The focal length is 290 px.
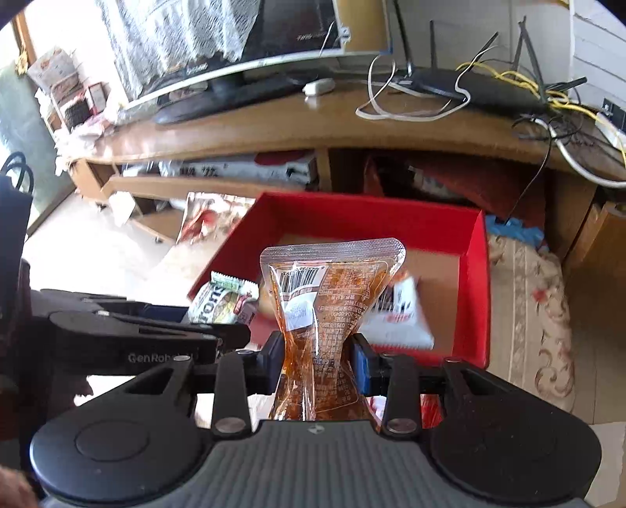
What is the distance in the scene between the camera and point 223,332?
0.18m

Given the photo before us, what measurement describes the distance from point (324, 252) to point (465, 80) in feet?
1.48

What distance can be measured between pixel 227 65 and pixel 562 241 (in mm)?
767

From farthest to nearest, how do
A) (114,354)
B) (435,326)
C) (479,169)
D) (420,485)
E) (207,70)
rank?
(207,70), (479,169), (435,326), (114,354), (420,485)

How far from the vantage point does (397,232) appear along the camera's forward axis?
35.1cm

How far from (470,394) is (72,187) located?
281.2 centimetres

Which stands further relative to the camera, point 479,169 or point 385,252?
point 479,169

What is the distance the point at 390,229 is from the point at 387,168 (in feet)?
0.45

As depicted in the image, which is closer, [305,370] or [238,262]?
[305,370]

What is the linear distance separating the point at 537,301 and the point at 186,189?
2.007ft

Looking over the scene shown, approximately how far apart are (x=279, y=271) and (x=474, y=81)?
479mm

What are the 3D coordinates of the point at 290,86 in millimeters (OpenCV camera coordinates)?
(-53, -392, 526)

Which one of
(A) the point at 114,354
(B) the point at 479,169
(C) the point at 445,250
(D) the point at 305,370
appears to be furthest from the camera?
(B) the point at 479,169

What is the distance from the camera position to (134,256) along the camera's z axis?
37.30 inches

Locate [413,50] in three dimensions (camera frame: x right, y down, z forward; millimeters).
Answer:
(221, -499, 490)

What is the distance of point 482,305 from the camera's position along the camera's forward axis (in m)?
0.22

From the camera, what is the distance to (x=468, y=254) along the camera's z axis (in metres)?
0.32

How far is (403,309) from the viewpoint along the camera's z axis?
0.796 feet

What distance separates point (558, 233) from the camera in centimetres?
37.9

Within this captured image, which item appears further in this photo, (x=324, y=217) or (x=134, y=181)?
(x=134, y=181)

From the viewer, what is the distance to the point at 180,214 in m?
0.80

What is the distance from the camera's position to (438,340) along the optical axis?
27.1cm

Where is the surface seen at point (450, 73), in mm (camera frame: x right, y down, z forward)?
(245, -359, 397)
